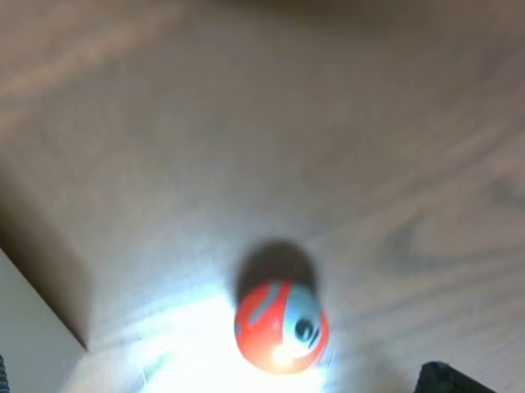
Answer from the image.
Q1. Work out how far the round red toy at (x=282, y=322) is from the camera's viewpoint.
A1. Looks like 25.2 centimetres.

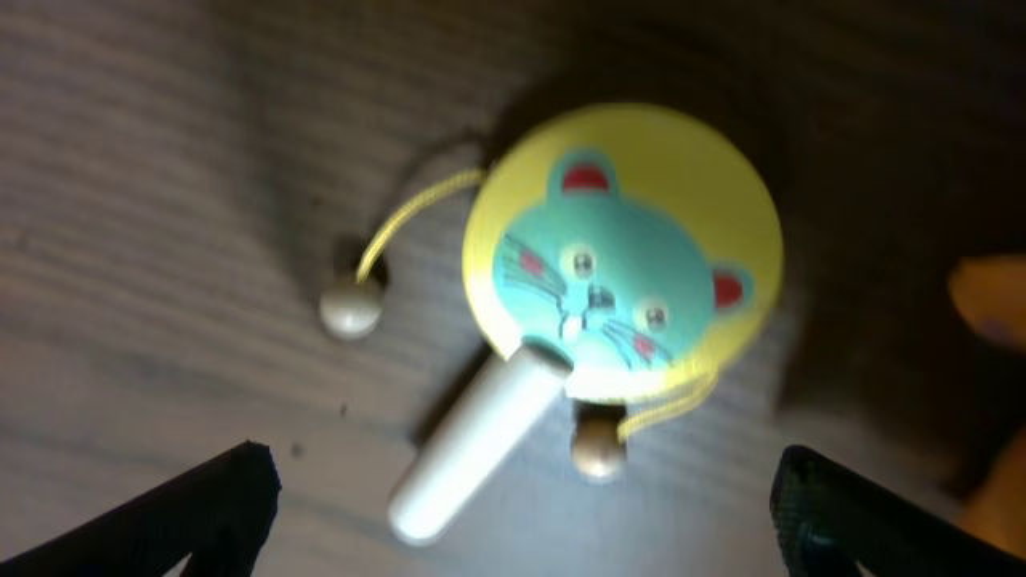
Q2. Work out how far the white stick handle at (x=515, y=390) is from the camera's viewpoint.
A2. Looks like 9.5 centimetres.

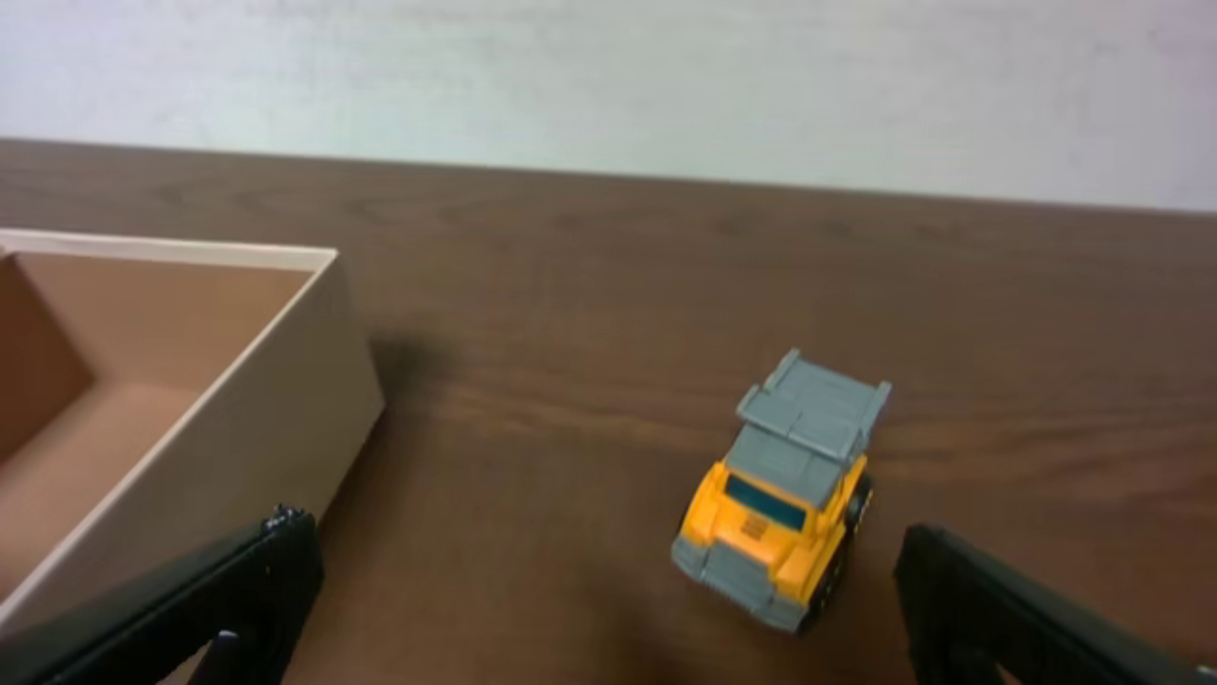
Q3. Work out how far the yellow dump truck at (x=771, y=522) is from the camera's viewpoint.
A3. Looks like 23.4 centimetres.

